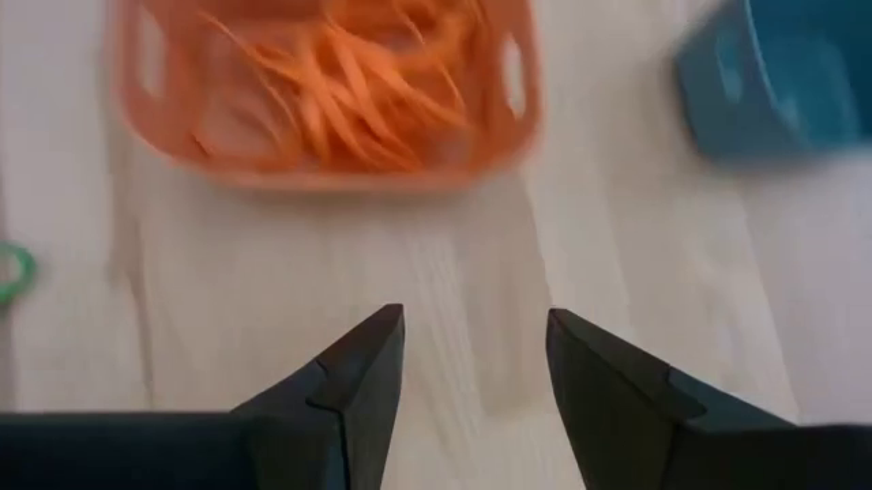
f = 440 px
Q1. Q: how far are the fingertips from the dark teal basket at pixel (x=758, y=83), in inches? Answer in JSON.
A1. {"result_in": 8.1}

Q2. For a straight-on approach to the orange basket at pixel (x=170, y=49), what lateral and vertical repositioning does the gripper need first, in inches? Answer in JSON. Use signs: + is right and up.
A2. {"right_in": -4.7, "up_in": 2.7}

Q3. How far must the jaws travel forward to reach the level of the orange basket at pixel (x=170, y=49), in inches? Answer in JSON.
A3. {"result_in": 4.0}

